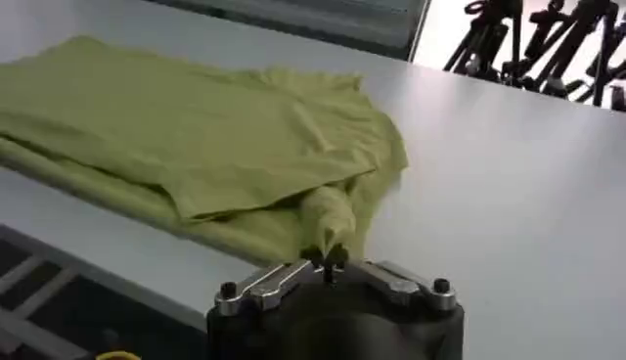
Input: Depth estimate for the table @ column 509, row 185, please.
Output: roughly 34.2 cm
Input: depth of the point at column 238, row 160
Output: roughly 32.1 cm
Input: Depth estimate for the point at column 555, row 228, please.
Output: roughly 29.6 cm
